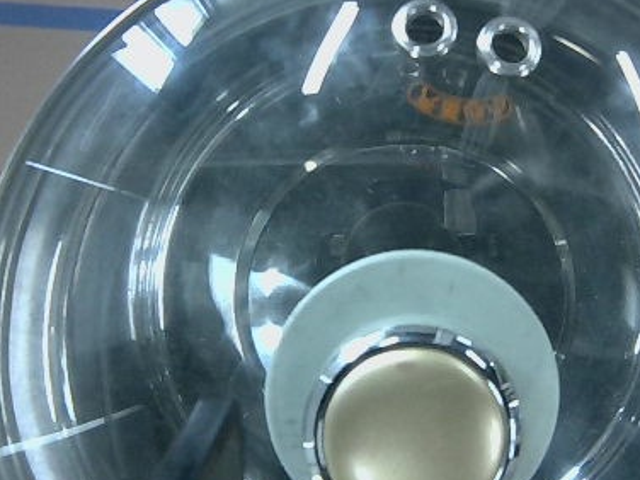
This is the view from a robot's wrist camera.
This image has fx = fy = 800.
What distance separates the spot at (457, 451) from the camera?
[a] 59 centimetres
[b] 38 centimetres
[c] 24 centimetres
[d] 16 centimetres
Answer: [d]
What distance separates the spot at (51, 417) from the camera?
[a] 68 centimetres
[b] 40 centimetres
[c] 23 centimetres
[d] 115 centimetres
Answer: [c]
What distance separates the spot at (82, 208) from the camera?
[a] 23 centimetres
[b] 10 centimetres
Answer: [a]
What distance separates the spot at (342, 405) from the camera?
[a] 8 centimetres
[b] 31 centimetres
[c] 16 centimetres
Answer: [c]
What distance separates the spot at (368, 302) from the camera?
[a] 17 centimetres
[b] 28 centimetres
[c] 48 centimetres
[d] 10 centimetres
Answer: [a]
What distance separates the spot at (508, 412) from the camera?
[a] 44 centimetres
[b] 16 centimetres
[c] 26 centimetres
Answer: [b]
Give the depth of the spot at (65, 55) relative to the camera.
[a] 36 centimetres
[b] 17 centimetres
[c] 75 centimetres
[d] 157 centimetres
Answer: [a]
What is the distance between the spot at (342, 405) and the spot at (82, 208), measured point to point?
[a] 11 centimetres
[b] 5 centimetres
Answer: [a]
